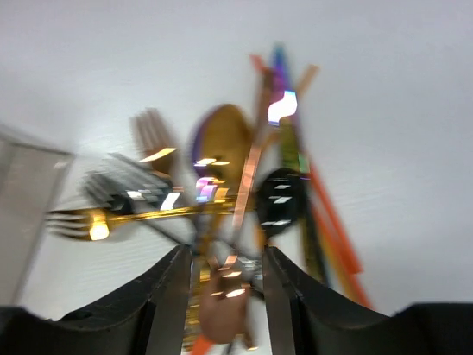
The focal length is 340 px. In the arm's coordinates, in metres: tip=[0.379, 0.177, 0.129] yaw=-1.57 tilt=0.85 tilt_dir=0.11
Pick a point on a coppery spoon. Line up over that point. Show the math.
Coppery spoon: pixel (223, 315)
Going straight down, the gripper lands at: (246, 230)
Error right in the image: about -0.015 m
Error up in the image: about -0.060 m
Image right, in the arm's axes = (cos(yaw), sin(yaw)) = (cos(-1.57), sin(-1.57)) = (0.001, -1.000)
Image up, in the arm's axes = (-sin(yaw), cos(yaw)) = (1.000, 0.001)
Move = error right * image right + error up * image up = -0.015 * (0.001, -1.000) + (-0.060) * (1.000, 0.001) = (-0.060, 0.015) m
Target = tip + move = (0.379, 0.177) + (-0.060, 0.015) = (0.319, 0.192) m
Distance to move = sqrt((-0.060)^2 + 0.015^2) = 0.062 m
Lined up before the move (within 0.02 m)? 0.062 >= 0.02, so no
